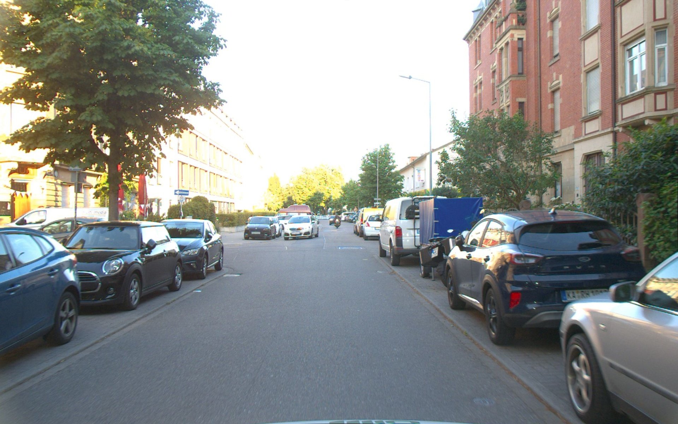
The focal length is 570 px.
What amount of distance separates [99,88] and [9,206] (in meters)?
19.0

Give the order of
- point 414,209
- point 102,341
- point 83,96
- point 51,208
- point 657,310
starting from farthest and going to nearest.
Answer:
1. point 51,208
2. point 414,209
3. point 83,96
4. point 102,341
5. point 657,310

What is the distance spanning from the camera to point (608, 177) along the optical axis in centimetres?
1144

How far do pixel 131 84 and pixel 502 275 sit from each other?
9.74 m

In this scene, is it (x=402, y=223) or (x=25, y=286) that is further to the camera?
(x=402, y=223)

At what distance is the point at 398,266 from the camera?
676 inches

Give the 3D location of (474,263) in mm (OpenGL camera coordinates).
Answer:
(1820, -735, -7963)

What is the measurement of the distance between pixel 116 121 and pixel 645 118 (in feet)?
56.6

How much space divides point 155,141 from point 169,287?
16.3ft

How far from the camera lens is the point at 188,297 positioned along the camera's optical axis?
1135 centimetres

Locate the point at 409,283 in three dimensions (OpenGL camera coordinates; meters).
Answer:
(1.50, -1.65, -13.17)

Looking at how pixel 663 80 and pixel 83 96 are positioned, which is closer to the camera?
pixel 83 96

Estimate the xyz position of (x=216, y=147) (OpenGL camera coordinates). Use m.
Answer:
(-17.24, 7.88, -76.73)

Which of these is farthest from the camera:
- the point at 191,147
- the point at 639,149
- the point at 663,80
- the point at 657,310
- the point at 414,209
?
the point at 191,147

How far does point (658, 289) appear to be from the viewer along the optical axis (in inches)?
139

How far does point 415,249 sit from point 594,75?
47.0ft

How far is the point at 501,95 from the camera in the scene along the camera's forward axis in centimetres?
3486

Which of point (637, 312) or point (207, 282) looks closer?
point (637, 312)

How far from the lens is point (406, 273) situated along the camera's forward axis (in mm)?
15247

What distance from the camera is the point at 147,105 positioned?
13.6m

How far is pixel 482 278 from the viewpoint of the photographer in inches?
307

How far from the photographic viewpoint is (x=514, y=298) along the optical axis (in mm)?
6249

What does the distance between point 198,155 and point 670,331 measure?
6641 cm
